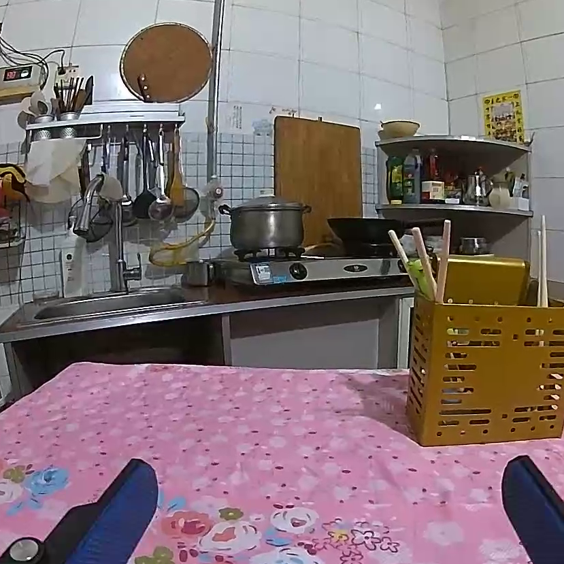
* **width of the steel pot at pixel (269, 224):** 24 cm
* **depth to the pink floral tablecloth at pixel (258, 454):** 34 cm
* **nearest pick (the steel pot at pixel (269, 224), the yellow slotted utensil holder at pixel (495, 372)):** the yellow slotted utensil holder
